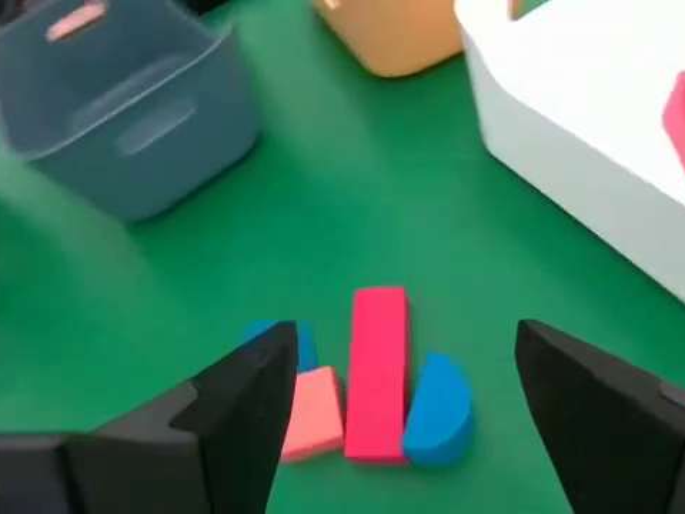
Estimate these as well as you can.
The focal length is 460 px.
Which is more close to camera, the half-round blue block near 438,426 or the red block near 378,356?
half-round blue block
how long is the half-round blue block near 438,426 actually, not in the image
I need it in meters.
0.038
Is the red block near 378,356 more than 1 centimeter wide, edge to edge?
yes
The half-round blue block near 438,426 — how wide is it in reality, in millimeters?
22
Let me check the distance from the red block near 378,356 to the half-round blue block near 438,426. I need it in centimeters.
4.4
